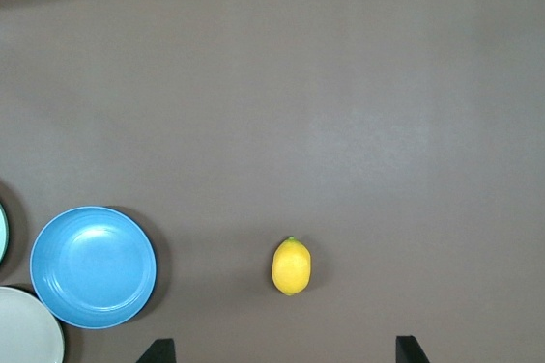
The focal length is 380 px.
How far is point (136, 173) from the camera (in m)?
0.610
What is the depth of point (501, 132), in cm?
60.9
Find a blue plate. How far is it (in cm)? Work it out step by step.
Location: (92, 265)
Opposite edges: (30, 267), (157, 267)
Size in pixels = 157 - 30 = 127 px
True size: about 19.6 cm
Depth = focal length * true size / size in pixels = 380 * 19.6 / 127 = 58.6 cm
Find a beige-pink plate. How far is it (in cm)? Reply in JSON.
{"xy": [24, 348], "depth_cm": 60.1}
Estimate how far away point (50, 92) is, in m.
0.603
